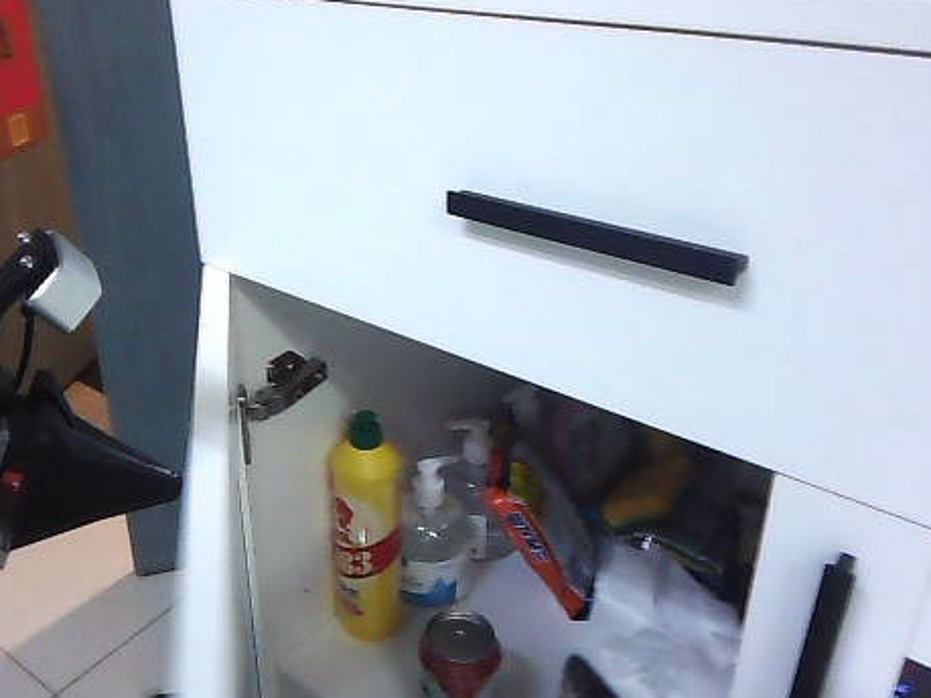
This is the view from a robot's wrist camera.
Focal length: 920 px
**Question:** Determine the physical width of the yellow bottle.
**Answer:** 59 mm.

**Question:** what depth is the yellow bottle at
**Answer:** 804 mm.

